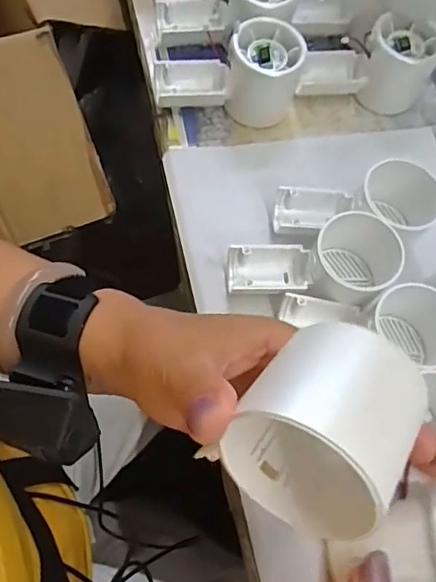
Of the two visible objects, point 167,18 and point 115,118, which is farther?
point 115,118

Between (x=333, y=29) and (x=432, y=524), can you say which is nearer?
(x=432, y=524)

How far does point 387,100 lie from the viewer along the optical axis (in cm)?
48.0

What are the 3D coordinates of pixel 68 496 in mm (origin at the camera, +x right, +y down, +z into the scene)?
(-118, 162, 399)

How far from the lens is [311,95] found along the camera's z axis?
468mm

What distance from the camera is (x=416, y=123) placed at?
48.8 cm

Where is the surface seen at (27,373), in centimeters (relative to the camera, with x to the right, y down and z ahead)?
(-9.7, 4.3, 26.4)

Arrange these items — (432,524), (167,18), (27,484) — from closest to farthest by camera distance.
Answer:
(432,524), (27,484), (167,18)

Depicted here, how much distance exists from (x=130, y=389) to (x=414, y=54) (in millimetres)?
371

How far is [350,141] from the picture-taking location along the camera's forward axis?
461 mm

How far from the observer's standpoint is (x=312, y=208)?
1.348ft

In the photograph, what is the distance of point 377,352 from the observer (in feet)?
0.581

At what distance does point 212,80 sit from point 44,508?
361mm

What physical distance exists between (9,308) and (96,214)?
7.96 inches

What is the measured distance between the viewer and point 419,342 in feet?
1.278

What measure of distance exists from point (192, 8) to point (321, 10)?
114 millimetres

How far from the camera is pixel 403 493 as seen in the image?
21.8 cm

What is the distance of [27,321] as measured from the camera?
267 mm

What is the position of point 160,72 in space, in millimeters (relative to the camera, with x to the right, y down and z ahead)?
(-46, -172, 440)

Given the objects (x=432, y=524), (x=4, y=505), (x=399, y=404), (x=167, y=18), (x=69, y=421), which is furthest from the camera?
(x=167, y=18)

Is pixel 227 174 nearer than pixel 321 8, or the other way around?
pixel 227 174

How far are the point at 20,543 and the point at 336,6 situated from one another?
1.612ft

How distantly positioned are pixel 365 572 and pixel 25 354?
0.623 ft
